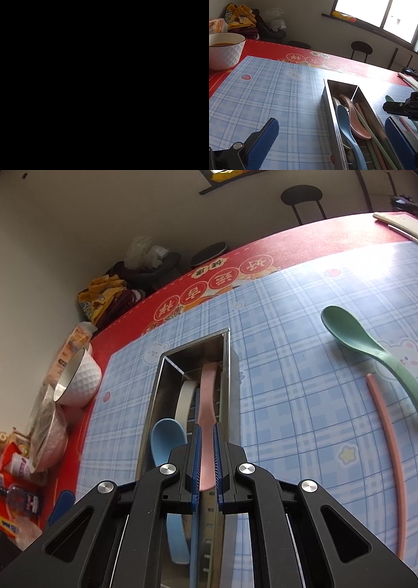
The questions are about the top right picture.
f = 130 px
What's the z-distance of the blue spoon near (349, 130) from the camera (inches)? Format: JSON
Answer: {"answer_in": 8.0}
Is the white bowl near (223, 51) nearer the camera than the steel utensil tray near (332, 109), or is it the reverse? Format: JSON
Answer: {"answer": "steel utensil tray"}
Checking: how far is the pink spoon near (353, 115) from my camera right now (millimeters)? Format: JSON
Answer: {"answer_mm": 245}
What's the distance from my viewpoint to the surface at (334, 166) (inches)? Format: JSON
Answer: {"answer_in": 6.3}
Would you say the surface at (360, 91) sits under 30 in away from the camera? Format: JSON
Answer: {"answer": true}
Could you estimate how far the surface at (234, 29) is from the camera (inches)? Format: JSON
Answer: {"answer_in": 23.3}
